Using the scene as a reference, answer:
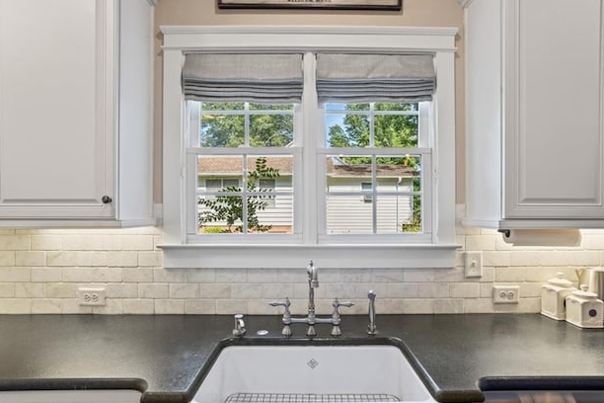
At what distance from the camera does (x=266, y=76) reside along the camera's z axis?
2.00 m

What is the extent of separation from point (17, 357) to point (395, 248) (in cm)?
162

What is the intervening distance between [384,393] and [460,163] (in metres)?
1.16

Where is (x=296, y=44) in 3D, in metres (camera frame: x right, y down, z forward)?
(-0.03, -0.78, 1.98)

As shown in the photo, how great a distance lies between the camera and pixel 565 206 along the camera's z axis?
1.64 metres

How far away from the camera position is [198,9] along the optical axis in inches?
79.6

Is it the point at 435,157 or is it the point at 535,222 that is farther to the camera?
the point at 435,157

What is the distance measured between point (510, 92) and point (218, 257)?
4.98ft

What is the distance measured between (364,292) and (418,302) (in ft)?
0.92

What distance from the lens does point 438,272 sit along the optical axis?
6.59ft

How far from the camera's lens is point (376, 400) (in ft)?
5.24

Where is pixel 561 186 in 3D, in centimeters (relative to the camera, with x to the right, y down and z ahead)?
(107, -6, 164)

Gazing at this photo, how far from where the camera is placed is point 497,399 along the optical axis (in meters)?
1.30

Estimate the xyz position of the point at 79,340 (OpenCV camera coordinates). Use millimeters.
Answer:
(-907, 565, 1627)

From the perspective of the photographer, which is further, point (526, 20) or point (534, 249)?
point (534, 249)

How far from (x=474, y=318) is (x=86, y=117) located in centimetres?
197

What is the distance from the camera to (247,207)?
2077 mm

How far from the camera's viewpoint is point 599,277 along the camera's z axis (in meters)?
1.86

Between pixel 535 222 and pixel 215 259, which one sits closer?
pixel 535 222

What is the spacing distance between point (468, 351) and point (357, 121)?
119 centimetres

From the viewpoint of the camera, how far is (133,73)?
5.89 feet
